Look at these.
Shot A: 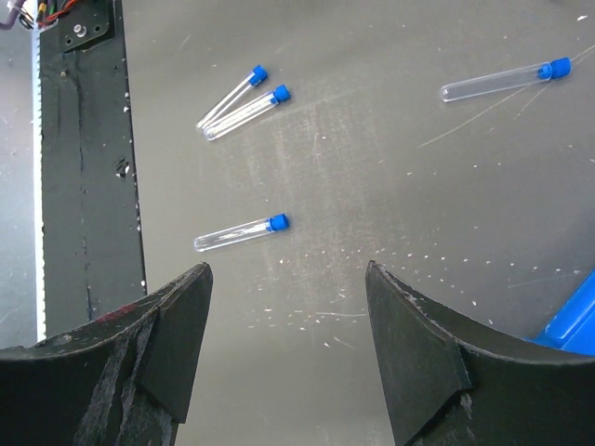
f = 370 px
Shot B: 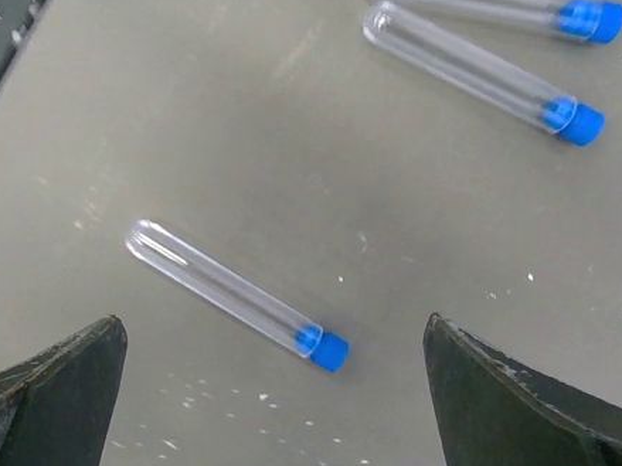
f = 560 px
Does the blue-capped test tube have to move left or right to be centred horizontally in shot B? right
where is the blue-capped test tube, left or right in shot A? right
